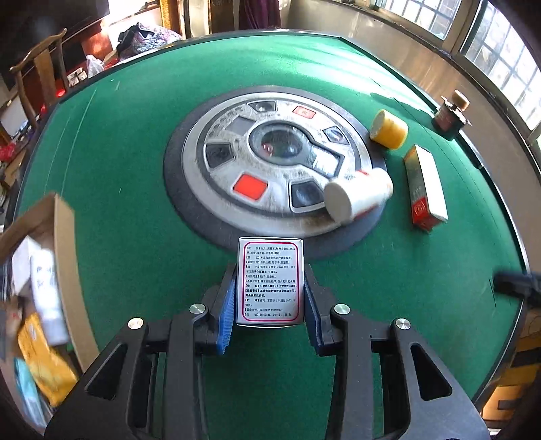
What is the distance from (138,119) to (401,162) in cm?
32.7

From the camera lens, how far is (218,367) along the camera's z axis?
0.113m

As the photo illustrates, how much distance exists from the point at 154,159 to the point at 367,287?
22.1 centimetres

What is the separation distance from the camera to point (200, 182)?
169 millimetres

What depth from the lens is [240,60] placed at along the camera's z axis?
0.918ft

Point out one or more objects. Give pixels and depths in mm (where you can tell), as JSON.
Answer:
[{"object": "long orange-and-white box", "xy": [424, 188], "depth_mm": 156}, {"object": "dark green bottle", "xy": [451, 115]}, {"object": "cardboard box", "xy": [64, 237]}, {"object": "white bottle", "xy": [358, 196], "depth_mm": 139}, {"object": "green table", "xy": [118, 203], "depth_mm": 155}, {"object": "small silver box", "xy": [269, 281], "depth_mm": 101}]

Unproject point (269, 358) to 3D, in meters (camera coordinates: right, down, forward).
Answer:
(0.001, 0.091, 0.118)

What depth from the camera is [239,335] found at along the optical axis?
0.124 m

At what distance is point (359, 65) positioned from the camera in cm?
32.8

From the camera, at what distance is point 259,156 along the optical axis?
7.23 inches

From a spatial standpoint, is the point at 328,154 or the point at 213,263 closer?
the point at 213,263

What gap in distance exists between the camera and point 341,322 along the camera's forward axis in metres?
0.071

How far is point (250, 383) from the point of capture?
10.9 centimetres

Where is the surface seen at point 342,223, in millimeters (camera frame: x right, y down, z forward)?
(57, 1, 152)

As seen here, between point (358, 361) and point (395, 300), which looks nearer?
point (358, 361)

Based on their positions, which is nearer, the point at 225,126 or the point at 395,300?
the point at 395,300

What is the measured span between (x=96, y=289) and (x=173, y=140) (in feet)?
0.526

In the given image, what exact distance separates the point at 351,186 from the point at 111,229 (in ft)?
0.648
